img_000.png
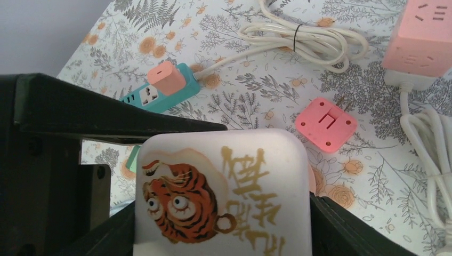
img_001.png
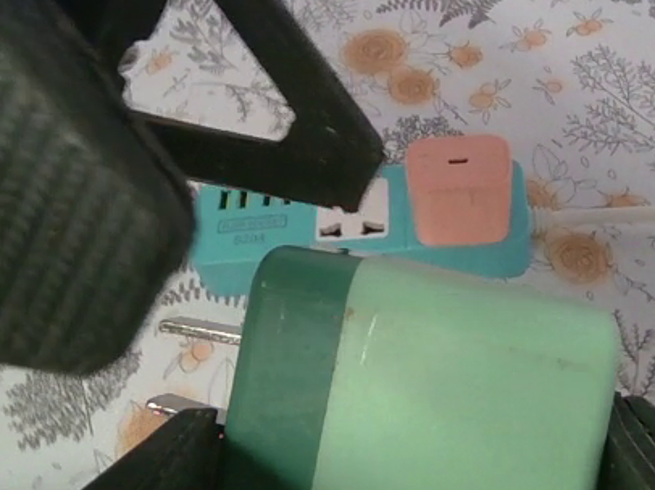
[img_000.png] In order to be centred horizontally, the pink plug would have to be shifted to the left.
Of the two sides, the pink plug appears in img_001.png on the right.
